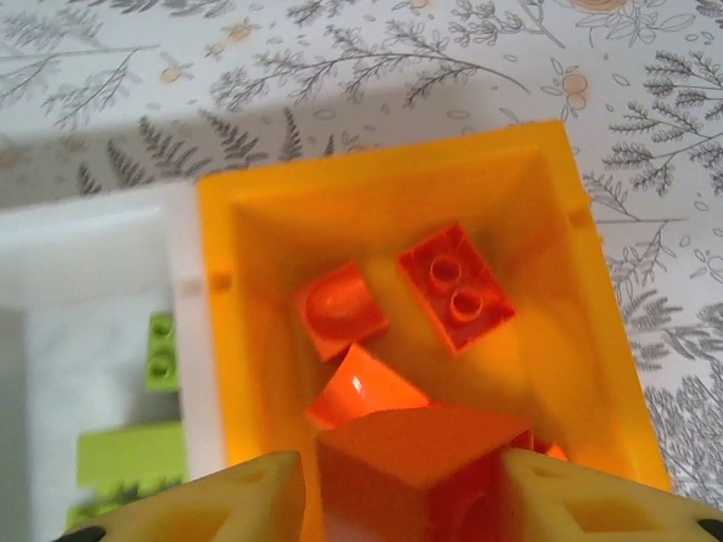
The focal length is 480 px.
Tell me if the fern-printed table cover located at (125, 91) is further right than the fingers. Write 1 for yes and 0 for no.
0
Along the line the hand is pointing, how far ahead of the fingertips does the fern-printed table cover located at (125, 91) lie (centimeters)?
19.2 cm from the fingertips.
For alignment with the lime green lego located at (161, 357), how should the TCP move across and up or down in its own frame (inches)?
In gripper coordinates, pointing the fingers straight at the lime green lego located at (161, 357) calls for a shift of 3.7 in left and 1.3 in down.
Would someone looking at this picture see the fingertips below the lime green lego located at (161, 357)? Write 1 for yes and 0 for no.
1.
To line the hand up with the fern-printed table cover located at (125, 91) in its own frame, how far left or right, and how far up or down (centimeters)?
In the gripper frame, pointing the fingers straight at the fern-printed table cover located at (125, 91) calls for a shift of 13.6 cm left and 6.3 cm up.
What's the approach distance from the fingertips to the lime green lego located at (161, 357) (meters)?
The lime green lego located at (161, 357) is 0.091 m ahead.
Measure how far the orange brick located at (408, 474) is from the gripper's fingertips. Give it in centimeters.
1.7 cm in a straight line.
